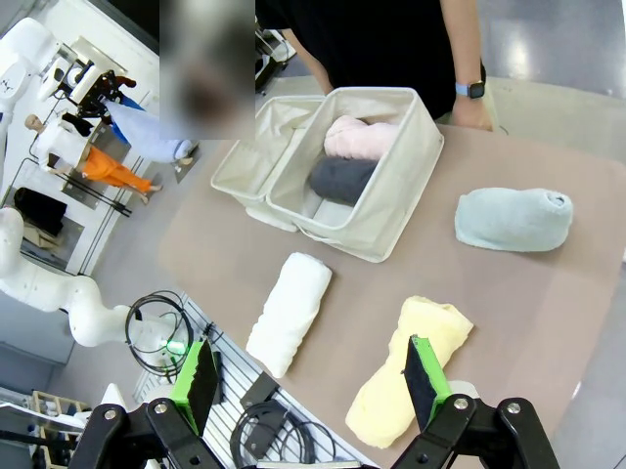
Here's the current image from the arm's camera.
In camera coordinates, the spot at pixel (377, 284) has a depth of 0.603 meters.
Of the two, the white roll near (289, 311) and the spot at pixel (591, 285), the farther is the white roll near (289, 311).
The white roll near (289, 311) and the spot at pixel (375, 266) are 0.170 meters apart.
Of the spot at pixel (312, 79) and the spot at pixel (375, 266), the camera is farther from the spot at pixel (312, 79).
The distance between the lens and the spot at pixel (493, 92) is 1.658 meters.
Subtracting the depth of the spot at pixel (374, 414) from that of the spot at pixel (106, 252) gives 3.477 meters.
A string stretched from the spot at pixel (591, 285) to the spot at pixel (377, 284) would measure 0.354 meters.
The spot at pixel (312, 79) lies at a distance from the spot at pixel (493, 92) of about 1.513 meters.
